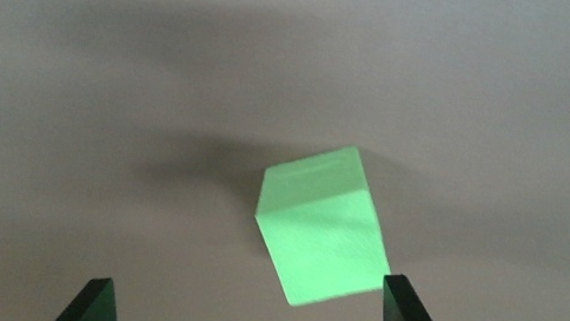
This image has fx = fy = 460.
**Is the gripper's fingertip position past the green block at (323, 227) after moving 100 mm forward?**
Yep

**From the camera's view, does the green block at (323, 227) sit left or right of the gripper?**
Right

